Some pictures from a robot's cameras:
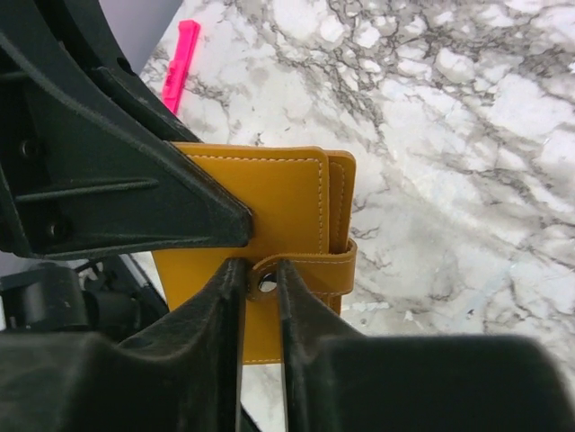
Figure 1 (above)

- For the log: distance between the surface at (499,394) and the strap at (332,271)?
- ~11.2 centimeters.
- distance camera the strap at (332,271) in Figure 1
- ~14.3 centimeters.
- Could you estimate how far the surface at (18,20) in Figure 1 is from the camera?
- ~11.5 centimeters.
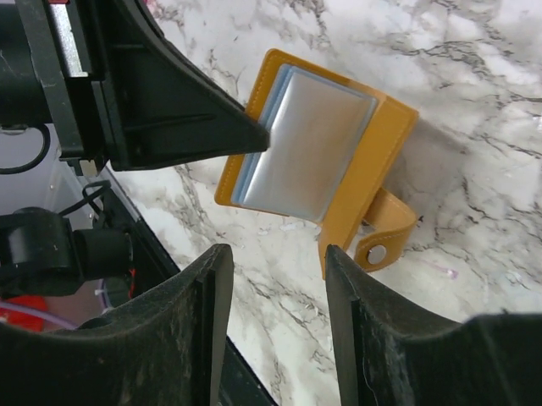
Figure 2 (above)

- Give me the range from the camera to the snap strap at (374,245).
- ~19.4 centimeters.
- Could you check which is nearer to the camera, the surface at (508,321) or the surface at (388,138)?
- The surface at (508,321).
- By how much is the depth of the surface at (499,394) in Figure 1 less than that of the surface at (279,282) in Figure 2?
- 28.5 centimeters.
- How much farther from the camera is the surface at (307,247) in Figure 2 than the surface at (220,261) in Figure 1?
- 14.8 centimeters.
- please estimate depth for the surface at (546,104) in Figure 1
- ~29.5 centimeters.
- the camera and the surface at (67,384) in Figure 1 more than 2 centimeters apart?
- Yes.
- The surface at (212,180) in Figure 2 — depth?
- ~37.4 centimeters.
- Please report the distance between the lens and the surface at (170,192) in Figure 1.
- ~13.4 centimeters.
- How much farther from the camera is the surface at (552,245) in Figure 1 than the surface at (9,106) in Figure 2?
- 10.1 centimeters.
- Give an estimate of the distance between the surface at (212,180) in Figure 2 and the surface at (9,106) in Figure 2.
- ~20.8 centimeters.
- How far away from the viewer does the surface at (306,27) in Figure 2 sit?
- ~29.4 centimeters.
